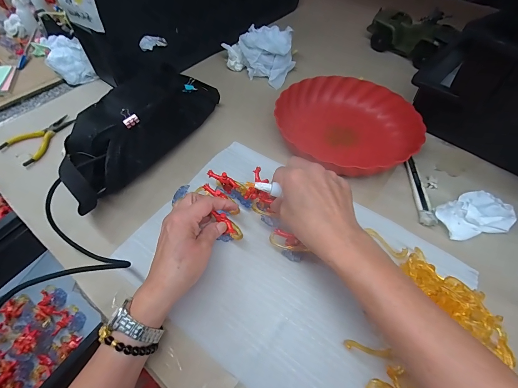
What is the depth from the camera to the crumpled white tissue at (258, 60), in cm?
61.4
